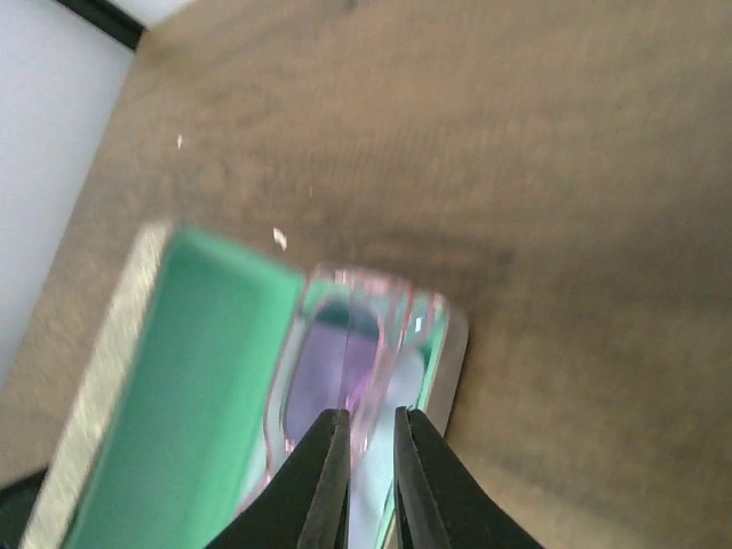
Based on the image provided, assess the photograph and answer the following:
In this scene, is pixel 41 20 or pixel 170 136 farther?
pixel 41 20

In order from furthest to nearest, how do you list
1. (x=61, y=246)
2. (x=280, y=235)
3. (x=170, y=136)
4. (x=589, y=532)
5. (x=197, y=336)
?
(x=61, y=246)
(x=170, y=136)
(x=280, y=235)
(x=197, y=336)
(x=589, y=532)

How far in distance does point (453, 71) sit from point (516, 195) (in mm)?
71

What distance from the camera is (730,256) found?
110mm

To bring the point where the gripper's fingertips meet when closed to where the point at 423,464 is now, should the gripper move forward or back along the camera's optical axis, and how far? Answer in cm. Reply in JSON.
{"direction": "back", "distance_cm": 2.7}

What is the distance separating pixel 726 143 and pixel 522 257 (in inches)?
2.38

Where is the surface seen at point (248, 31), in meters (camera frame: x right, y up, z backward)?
(-0.087, 0.184, -0.336)

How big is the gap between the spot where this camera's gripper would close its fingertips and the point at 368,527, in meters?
0.06

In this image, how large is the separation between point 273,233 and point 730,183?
0.613 ft

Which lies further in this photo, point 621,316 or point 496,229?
point 496,229

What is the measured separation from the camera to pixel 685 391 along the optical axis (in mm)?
108

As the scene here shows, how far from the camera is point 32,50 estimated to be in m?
0.50

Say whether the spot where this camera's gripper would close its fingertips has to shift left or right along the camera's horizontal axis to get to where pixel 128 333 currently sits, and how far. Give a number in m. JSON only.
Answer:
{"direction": "left", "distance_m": 0.069}

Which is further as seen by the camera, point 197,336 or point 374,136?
point 374,136

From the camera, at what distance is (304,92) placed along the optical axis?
258 millimetres

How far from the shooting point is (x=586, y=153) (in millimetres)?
141

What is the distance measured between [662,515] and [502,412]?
44 millimetres

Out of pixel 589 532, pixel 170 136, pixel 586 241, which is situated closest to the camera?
pixel 589 532

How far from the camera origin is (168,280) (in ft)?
0.44

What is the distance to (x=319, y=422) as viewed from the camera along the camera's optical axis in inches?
3.32

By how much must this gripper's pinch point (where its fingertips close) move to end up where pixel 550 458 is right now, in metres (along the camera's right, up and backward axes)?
(0.050, -0.016, -0.027)

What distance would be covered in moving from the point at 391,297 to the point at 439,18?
14.4 cm

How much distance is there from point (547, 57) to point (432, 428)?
14.4 cm

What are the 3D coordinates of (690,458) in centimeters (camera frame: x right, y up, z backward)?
(7.7, -4.3, -10.4)

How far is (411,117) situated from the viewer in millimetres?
197

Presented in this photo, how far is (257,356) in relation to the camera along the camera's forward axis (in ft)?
0.57

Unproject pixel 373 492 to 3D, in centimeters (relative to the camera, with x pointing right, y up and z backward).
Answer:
(0.3, -6.8, -13.9)
